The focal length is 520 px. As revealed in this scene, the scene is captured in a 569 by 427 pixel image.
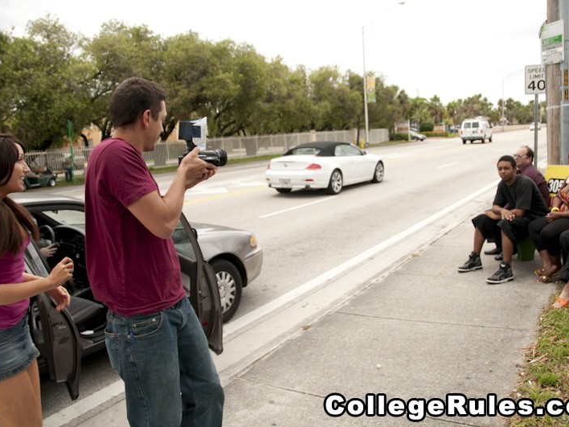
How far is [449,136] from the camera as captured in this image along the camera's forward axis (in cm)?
7216

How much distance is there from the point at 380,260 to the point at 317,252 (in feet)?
3.52

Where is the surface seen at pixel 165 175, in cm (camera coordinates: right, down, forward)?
(-564, -180, 2486)

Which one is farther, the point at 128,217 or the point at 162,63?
the point at 162,63

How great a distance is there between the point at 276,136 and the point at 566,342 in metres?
40.3

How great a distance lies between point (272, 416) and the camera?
3.35m

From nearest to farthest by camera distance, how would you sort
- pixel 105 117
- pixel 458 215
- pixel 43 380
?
pixel 43 380 → pixel 458 215 → pixel 105 117

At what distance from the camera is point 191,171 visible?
2108mm

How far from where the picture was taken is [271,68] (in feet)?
128

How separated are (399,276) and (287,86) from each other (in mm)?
35356

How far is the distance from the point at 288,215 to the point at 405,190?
4.93m

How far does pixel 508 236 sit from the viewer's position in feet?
19.3

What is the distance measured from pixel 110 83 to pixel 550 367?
26.7 meters

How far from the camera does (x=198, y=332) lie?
7.96 ft

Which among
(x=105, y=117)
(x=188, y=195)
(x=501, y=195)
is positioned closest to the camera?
(x=501, y=195)

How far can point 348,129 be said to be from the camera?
189ft

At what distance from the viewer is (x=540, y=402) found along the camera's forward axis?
10.4 feet

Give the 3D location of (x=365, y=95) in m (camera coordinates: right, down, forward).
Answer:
(6.82, -9.97, 43.58)

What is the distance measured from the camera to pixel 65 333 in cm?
325

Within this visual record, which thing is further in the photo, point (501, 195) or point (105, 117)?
point (105, 117)

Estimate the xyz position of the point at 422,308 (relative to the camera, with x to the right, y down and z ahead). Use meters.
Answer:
(1.37, 0.94, 5.12)

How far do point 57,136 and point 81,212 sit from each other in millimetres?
23533

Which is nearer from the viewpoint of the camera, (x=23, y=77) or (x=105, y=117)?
(x=23, y=77)
